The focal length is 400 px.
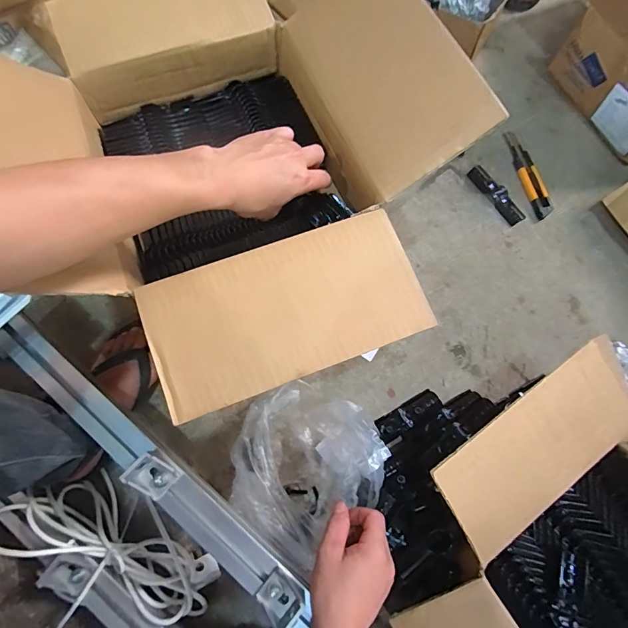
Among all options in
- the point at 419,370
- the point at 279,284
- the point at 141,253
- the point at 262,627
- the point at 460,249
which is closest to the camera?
the point at 279,284

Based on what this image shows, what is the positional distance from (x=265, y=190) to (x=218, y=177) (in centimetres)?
4.9

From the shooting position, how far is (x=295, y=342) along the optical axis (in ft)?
1.221

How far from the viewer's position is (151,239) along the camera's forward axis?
18.49 inches

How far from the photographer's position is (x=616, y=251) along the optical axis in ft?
2.344

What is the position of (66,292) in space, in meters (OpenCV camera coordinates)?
(-0.213, -0.019, 0.343)

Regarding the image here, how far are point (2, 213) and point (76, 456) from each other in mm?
303

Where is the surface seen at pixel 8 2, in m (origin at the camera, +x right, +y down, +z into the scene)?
(-0.370, -0.377, 0.483)

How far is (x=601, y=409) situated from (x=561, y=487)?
0.334 feet

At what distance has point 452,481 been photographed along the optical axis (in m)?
0.409

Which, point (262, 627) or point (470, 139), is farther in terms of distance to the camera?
point (262, 627)

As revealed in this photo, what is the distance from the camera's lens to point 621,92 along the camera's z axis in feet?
2.334

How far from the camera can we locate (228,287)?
385 millimetres

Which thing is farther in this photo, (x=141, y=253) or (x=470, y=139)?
(x=141, y=253)

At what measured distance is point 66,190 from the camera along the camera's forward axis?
0.279m

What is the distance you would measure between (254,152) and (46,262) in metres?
0.205

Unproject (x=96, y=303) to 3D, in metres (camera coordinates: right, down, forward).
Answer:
(-0.357, -0.017, 0.654)

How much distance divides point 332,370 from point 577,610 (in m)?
0.419

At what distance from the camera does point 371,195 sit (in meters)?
0.436

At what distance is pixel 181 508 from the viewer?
0.442m

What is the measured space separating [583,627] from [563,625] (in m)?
0.024

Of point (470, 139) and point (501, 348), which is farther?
point (501, 348)

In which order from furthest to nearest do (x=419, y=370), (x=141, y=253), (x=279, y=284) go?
(x=419, y=370), (x=141, y=253), (x=279, y=284)
